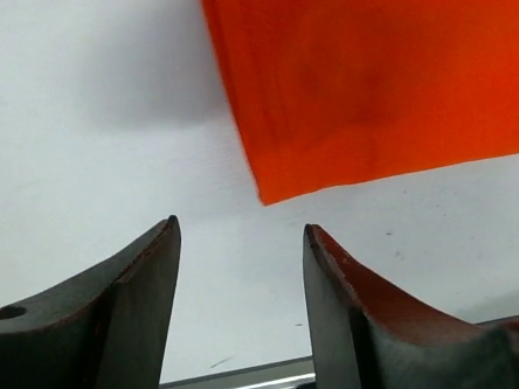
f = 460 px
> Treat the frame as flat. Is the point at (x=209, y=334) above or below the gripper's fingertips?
below
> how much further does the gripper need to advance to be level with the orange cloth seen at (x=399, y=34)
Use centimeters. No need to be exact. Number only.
6
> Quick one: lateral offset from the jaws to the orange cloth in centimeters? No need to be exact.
right 5
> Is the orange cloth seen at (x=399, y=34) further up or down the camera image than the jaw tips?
up
